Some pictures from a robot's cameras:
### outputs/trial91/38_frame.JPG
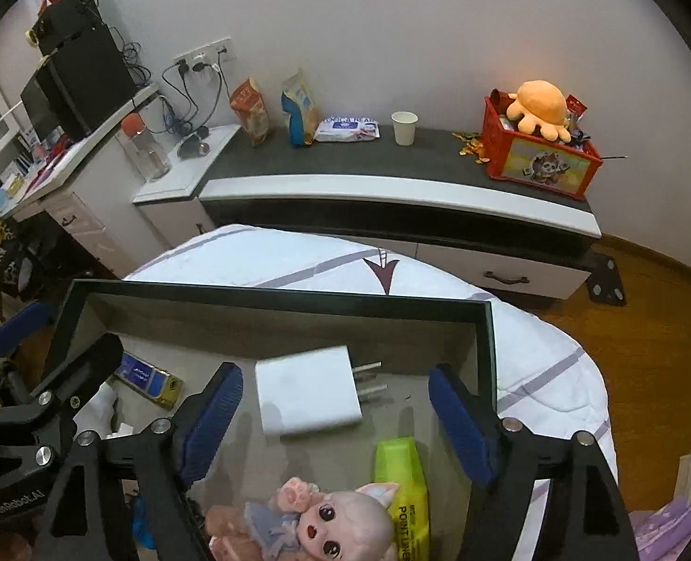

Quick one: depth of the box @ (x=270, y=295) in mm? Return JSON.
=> {"value_mm": 130}
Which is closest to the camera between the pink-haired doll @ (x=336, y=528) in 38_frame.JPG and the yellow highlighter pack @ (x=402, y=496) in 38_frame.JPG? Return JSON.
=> {"value": "pink-haired doll"}
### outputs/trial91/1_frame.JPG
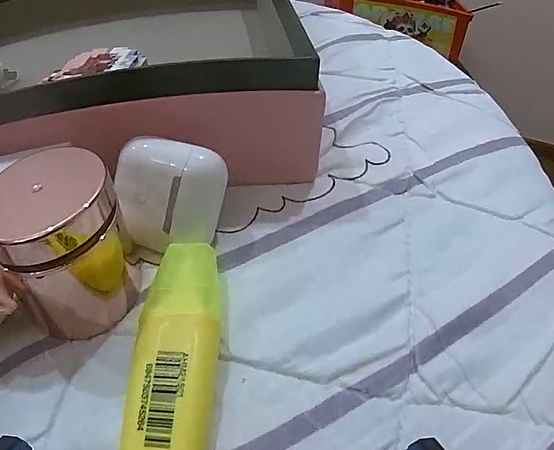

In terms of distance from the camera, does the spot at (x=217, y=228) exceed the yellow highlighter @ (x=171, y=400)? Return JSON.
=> {"value": true}
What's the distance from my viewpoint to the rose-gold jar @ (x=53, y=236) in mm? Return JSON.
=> {"value_mm": 109}
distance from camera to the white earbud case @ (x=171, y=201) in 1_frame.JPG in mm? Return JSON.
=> {"value_mm": 152}
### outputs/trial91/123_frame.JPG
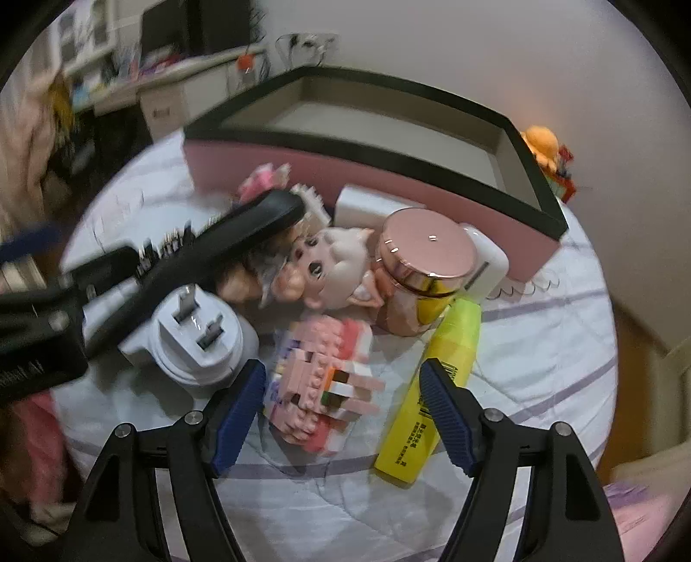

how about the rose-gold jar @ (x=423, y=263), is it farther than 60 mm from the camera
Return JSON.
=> {"value": true}
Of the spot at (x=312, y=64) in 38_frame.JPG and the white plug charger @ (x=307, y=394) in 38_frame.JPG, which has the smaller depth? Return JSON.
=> {"value": "white plug charger @ (x=307, y=394) in 38_frame.JPG"}
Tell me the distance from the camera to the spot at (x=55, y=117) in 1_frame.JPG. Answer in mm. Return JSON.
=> {"value_mm": 151}
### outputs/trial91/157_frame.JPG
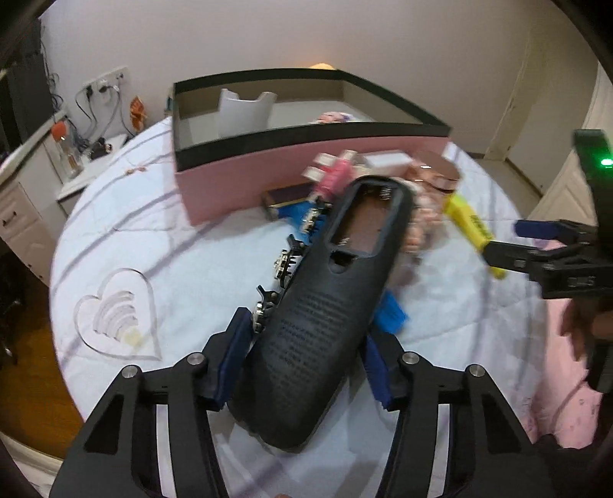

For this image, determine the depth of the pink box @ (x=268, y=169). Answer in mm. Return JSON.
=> {"value_mm": 152}
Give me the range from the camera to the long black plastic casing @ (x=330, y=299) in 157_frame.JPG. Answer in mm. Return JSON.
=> {"value_mm": 93}
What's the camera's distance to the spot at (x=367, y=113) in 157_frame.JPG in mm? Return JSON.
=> {"value_mm": 315}
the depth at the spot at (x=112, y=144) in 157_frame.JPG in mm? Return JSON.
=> {"value_mm": 748}
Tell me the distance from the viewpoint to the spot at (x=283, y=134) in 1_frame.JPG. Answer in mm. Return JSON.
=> {"value_mm": 175}
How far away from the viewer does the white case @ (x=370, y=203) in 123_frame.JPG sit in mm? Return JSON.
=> {"value_mm": 144}
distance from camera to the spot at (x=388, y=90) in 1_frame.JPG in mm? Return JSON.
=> {"value_mm": 252}
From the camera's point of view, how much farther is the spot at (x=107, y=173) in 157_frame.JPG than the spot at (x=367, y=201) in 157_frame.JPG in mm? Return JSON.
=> {"value_mm": 68}
